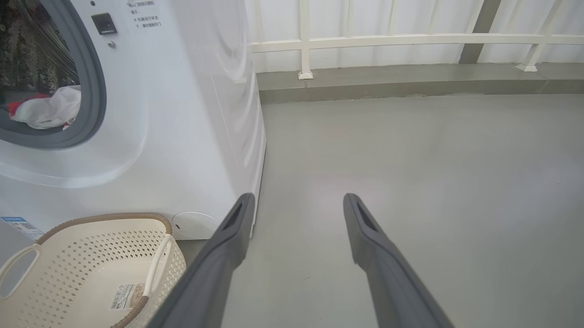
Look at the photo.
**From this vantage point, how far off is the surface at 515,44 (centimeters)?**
93.3

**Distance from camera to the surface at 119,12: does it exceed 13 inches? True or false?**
False

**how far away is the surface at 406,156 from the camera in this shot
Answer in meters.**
0.664

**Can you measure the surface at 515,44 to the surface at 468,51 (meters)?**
0.193

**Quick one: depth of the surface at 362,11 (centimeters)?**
86.9

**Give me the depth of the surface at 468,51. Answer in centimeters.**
99.2

